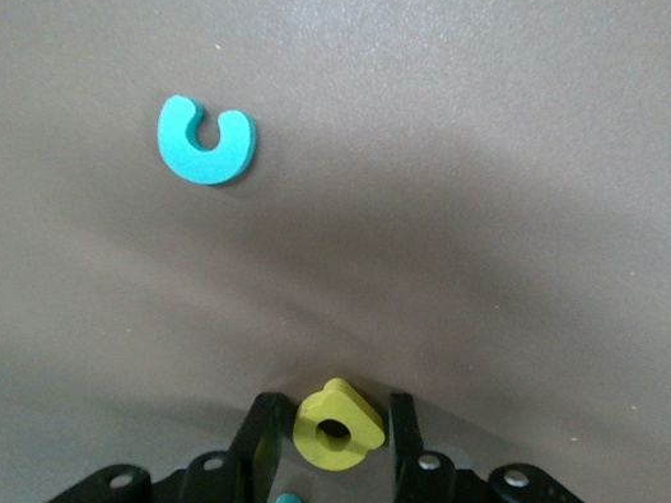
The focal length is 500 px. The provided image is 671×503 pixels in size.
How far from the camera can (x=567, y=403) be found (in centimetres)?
15.1

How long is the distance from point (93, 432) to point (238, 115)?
0.117 metres

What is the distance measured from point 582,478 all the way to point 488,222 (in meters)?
0.092

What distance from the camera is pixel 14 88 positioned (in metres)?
0.140

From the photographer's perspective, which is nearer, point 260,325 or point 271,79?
point 271,79

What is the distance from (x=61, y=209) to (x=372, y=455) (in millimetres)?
122

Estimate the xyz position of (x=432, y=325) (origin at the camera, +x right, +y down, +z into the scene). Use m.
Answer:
(0.029, 0.022, 0.148)

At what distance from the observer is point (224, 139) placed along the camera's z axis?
13.2 cm

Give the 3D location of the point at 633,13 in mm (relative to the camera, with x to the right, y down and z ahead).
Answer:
(76, -61, 120)

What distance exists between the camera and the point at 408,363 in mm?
152

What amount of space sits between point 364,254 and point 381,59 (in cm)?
5.4

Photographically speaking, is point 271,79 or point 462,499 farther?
point 271,79

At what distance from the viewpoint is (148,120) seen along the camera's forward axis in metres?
0.139

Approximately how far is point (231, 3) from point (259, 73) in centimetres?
1.9

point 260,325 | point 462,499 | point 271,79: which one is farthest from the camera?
point 260,325

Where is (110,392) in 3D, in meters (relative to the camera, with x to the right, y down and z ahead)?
(-0.073, 0.046, 0.164)

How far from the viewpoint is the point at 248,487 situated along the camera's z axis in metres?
0.129

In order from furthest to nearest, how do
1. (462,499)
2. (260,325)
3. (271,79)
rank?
(260,325) → (271,79) → (462,499)

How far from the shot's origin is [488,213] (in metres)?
0.137

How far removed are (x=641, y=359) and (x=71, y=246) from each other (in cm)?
17.5

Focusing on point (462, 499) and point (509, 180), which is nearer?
point (462, 499)

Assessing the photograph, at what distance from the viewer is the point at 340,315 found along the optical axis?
150 mm

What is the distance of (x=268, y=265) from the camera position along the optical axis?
0.147 meters
